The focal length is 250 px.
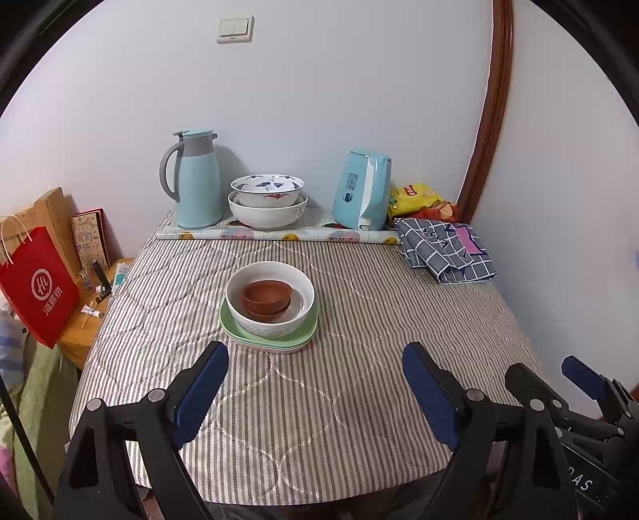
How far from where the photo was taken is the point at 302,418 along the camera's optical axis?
273 mm

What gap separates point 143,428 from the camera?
5.3 centimetres

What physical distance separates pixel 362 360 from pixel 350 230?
33.3 cm

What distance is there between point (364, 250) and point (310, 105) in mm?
412

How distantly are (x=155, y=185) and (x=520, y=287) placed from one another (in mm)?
1136

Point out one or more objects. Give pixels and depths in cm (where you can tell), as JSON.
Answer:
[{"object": "red bag", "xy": [38, 286]}, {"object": "white bowl", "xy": [271, 329], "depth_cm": 29.9}, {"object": "desk", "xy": [359, 400], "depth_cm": 29.9}, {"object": "blue-patterned bowl", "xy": [267, 187]}, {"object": "low wooden stand", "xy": [78, 332]}, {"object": "light switch", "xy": [235, 28]}]

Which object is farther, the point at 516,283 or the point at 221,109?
the point at 516,283

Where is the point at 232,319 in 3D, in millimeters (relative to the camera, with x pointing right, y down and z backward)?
(-118, 59, -331)

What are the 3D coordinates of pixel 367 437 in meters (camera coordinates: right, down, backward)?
(0.066, 0.201, -0.260)

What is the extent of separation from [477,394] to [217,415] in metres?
0.29

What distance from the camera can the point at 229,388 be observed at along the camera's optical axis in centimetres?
28.8

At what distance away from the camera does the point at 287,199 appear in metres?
0.53

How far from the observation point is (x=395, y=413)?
285 mm

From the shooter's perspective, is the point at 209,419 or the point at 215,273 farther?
the point at 215,273

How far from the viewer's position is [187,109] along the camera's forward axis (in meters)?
0.48

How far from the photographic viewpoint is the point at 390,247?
23.67 inches

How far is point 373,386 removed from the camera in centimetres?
31.7
